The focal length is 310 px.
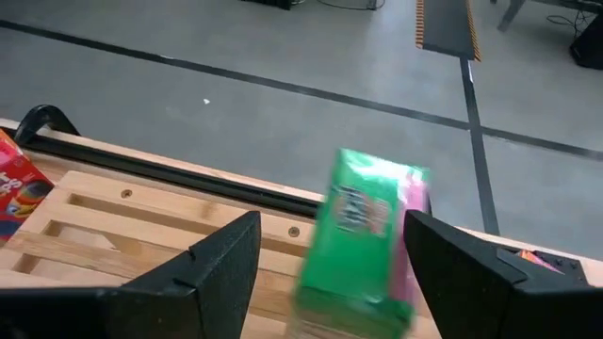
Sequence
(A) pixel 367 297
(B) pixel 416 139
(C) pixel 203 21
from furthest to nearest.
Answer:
(C) pixel 203 21, (B) pixel 416 139, (A) pixel 367 297

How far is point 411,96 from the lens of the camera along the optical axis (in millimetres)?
2010

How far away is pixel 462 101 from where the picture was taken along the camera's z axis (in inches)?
80.03

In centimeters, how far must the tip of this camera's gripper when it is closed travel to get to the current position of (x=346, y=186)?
2.1

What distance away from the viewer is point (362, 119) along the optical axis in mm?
1835

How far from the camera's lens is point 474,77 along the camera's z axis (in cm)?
221.0

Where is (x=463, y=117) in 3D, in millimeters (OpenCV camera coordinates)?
(996, -339, 1943)

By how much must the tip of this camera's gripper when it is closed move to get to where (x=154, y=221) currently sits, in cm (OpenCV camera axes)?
(-12.9, 2.1, 12.6)

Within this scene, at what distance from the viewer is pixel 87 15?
2.17 meters

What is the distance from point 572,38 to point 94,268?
3778mm

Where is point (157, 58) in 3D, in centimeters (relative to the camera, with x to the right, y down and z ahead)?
(-97.6, -72.7, 197.4)

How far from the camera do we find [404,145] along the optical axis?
1741mm

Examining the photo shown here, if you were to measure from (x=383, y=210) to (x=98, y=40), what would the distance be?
99.77 inches

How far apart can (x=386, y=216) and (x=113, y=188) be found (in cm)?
23.1

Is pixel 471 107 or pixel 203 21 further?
pixel 203 21

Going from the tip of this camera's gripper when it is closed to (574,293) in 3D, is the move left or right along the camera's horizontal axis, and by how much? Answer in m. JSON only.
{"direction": "right", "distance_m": 0.030}

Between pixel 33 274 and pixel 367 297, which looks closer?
pixel 367 297

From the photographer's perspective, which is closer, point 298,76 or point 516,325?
point 516,325

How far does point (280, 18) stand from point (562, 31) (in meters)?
2.59

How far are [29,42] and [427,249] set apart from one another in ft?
8.93

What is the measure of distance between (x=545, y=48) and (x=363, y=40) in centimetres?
161.8

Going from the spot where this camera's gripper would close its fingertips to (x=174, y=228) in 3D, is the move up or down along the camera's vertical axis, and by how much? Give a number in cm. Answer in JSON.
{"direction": "down", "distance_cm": 2.6}

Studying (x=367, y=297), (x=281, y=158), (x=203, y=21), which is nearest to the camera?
(x=367, y=297)

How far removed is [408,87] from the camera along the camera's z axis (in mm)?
2062

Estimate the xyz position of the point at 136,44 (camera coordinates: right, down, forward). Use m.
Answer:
(-1.151, -0.843, 2.029)

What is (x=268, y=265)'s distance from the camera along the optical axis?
0.23m

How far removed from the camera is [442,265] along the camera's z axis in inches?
3.19
